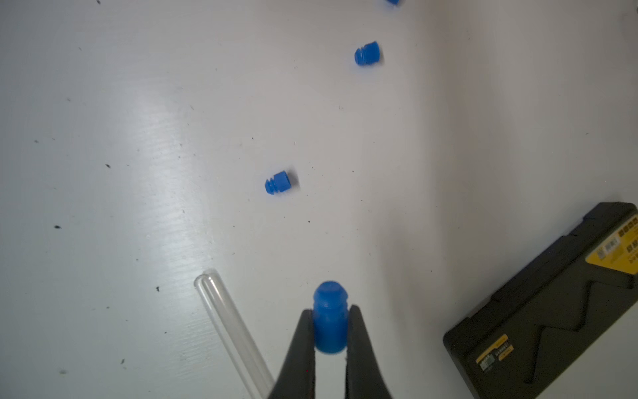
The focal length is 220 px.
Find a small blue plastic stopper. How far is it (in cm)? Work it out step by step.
Position in the image: (366, 54)
Opposite edges: (355, 59), (380, 50)
Span in the image = √((380 − 355)² + (59 − 50)²) = 27 px
Physical span ≈ 2.5 cm
Distance from the camera = focal length × physical span ÷ span in the image = 220 × 2.5 ÷ 27 = 20.4 cm
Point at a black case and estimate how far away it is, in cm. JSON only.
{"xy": [512, 346], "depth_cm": 22.2}
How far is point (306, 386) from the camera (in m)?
0.060
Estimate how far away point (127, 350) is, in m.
0.189
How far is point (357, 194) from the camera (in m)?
0.222
